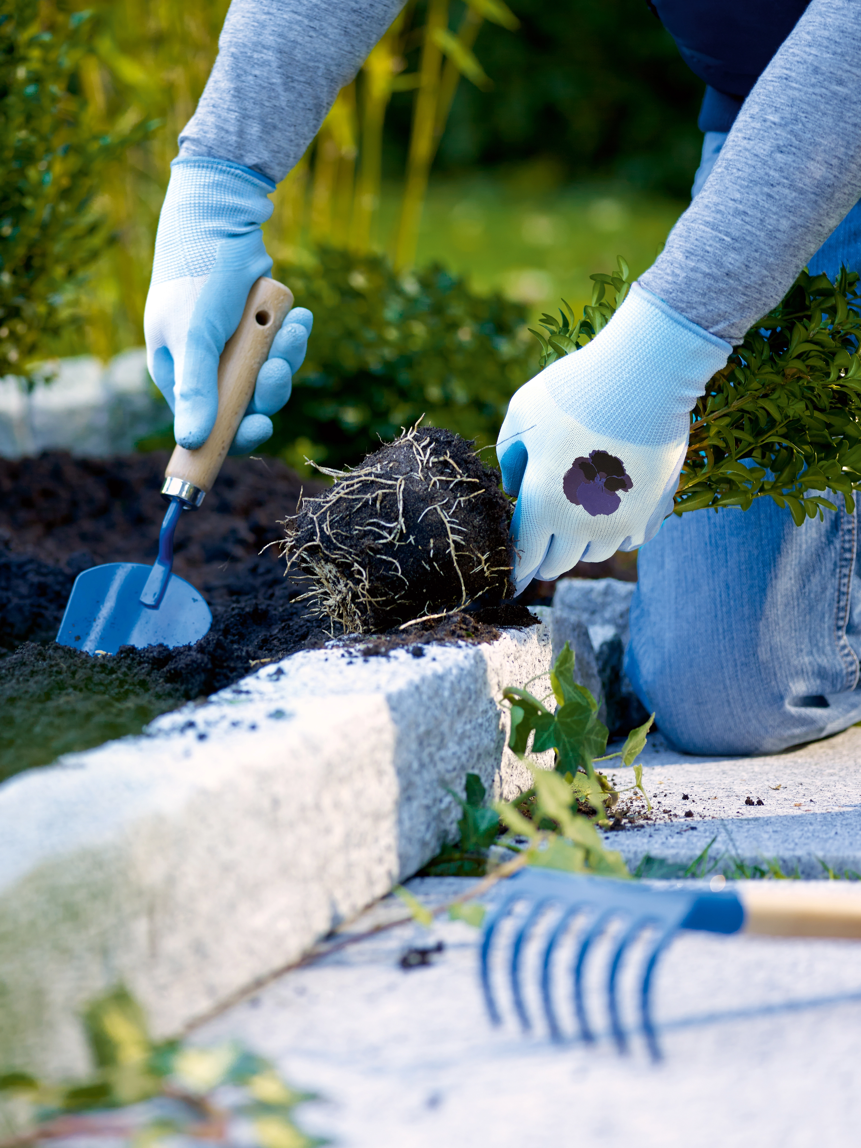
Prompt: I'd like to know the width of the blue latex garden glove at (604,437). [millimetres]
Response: 110 mm

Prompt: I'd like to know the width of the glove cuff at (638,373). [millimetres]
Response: 100 mm

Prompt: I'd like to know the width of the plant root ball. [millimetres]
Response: 134 mm

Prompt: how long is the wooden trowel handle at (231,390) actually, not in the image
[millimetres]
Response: 153 mm

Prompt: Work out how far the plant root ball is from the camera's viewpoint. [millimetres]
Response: 943 mm

